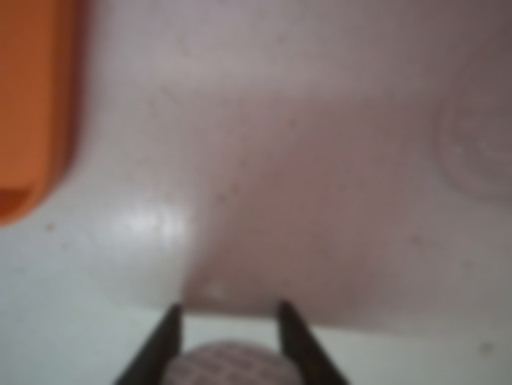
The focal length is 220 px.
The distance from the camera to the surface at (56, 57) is 57 mm.
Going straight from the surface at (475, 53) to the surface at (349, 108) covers 35 mm.
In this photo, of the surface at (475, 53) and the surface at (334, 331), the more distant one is the surface at (334, 331).
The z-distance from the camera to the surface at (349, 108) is 73 mm.
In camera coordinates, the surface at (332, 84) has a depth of 70 mm.
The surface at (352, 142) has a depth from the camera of 76 mm.
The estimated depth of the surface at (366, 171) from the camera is 79 mm.
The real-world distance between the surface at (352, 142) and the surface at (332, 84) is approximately 19 mm.
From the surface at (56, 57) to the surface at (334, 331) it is 141 mm.
